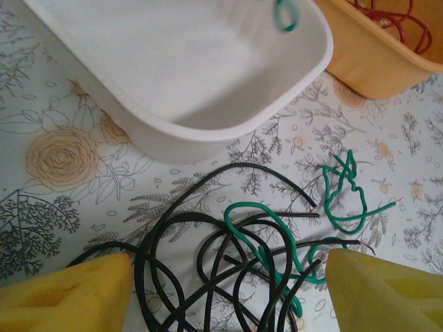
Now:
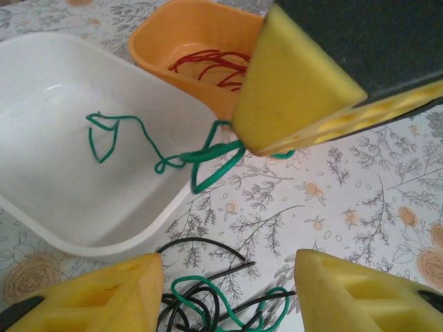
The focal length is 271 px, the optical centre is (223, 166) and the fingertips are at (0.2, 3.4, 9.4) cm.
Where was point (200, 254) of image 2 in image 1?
[260, 183]
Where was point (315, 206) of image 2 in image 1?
[383, 168]
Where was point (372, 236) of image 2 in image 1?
[434, 215]
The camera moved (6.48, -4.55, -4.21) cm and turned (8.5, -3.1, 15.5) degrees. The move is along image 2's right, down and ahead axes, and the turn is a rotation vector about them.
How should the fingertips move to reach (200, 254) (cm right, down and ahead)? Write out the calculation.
Match in image 1: (260, 183)
Lens distortion: small
With the camera's turn undone = (260, 183) rotated by (-8.5, 3.1, -15.5) degrees = (285, 211)
Parallax in x = 285 − 200 = 85 px
Pixels from centre = 285 − 223 = 62 px
Depth = (focal length × move right − pixels from centre × move ahead) ÷ parallax = (271 × 6.48 − 62 × (-4.21)) ÷ 85 = (1756.08 − (-261.02)) ÷ 85 = 2017.1 ÷ 85 = 23.7 cm
Right of the camera = (x − centre x) × depth ÷ focal length = (200 − 223) × 23.7 ÷ 271 = -2.0 cm
Down from the camera = (y − centre y) × depth ÷ focal length = (254 − 166) × 23.7 ÷ 271 = 7.7 cm
Offset = (right, down, depth) − fingertips = (-2.0, 7.7, 23.7) − (0.2, 3.4, 9.4) = (-2.2, 4.3, 14.3) cm
Is that point where the fingertips would close? no
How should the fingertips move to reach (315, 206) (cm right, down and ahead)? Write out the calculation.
Match in image 1: (383, 168)
Lens distortion: small
With the camera's turn undone = (383, 168) rotated by (-8.5, 3.1, -15.5) degrees = (403, 162)
Parallax in x = 403 − 315 = 88 px
Pixels from centre = 403 − 223 = 180 px
Depth = (focal length × move right − pixels from centre × move ahead) ÷ parallax = (271 × 6.48 − 180 × (-4.21)) ÷ 88 = (1756.08 − (-757.8)) ÷ 88 = 2513.88 ÷ 88 = 28.6 cm
Right of the camera = (x − centre x) × depth ÷ focal length = (315 − 223) × 28.6 ÷ 271 = 9.7 cm
Down from the camera = (y − centre y) × depth ÷ focal length = (206 − 166) × 28.6 ÷ 271 = 4.2 cm
Offset = (right, down, depth) − fingertips = (9.7, 4.2, 28.6) − (0.2, 3.4, 9.4) = (9.5, 0.8, 19.2) cm
Is that point where the fingertips would close? no
